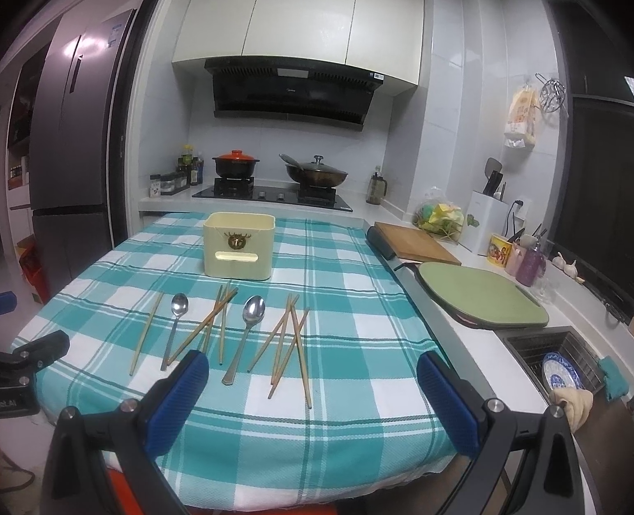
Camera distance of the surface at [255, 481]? 193 mm
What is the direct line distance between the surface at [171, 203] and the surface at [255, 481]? 1066 mm
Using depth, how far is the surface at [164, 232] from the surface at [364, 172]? 1219 mm
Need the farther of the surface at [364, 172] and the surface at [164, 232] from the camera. the surface at [364, 172]
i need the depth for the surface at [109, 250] 935 mm
